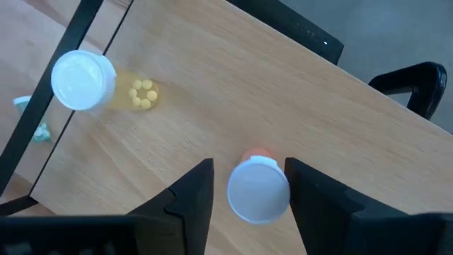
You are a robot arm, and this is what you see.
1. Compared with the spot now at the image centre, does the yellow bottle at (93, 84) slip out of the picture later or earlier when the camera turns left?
later
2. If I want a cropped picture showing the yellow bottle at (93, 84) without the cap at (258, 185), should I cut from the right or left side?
right
